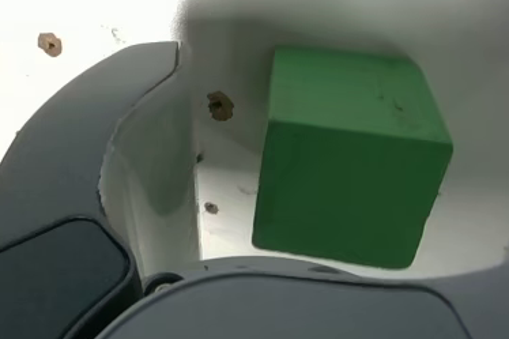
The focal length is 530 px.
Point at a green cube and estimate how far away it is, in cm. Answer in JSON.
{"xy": [351, 158], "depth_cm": 11.6}
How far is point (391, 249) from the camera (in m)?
0.126
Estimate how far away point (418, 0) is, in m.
0.137
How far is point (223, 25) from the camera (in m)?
0.151
